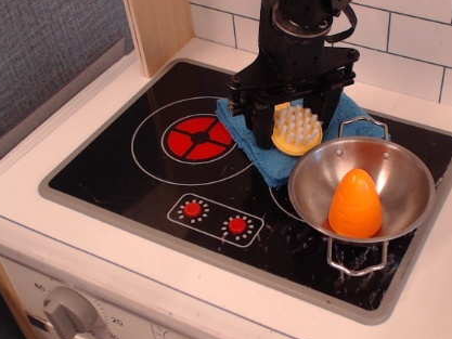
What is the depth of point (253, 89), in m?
0.463
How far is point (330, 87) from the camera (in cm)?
48.5
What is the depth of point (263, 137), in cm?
48.9
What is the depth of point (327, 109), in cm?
50.1
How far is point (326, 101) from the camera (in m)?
0.496
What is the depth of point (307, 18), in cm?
41.8
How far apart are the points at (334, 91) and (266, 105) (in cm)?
5.6
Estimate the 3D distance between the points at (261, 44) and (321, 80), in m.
0.051
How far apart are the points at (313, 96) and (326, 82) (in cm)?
2.9
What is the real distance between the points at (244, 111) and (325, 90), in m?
0.063
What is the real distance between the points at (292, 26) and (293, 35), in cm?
0.6
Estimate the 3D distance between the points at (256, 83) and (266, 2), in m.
0.055
